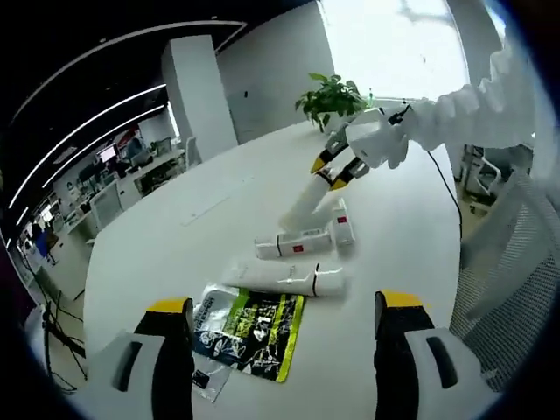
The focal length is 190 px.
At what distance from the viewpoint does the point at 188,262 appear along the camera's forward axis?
0.331 meters

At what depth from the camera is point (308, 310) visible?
0.692 feet

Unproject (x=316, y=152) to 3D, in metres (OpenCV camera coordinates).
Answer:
(0.131, -0.226, 0.702)

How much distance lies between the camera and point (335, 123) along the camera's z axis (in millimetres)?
883

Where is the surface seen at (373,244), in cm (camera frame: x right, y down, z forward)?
(14.7, 5.7, 27.3)

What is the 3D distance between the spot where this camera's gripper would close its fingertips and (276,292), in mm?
126

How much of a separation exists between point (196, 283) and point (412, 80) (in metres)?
2.594

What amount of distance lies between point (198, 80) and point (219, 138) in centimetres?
108.5

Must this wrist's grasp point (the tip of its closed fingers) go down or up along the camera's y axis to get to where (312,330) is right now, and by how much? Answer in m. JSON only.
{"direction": "down", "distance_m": 0.094}

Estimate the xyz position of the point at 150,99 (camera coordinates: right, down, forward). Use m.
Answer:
(-4.040, -3.372, 3.785)

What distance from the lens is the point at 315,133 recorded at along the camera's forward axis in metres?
1.021

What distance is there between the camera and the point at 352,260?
26.0cm

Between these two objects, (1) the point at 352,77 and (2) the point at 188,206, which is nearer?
(2) the point at 188,206

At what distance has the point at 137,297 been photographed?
0.263 meters

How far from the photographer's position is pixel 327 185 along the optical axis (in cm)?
35.1

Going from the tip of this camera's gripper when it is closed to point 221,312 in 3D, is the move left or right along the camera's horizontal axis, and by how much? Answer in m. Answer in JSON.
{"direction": "left", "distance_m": 0.085}

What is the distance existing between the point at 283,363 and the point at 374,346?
0.103m

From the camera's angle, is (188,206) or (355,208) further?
(188,206)

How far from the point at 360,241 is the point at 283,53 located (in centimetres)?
310.7

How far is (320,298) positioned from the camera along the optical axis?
221 mm

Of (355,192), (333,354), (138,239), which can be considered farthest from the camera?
(138,239)

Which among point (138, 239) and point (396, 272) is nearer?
point (396, 272)

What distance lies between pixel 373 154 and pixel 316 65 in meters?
2.679

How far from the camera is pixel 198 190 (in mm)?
649

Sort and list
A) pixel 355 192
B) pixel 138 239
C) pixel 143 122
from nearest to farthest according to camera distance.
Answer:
pixel 355 192 < pixel 138 239 < pixel 143 122

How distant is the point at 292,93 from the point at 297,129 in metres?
1.773

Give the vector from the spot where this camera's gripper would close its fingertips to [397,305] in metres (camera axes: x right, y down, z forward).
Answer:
(0.062, 0.000, -0.051)
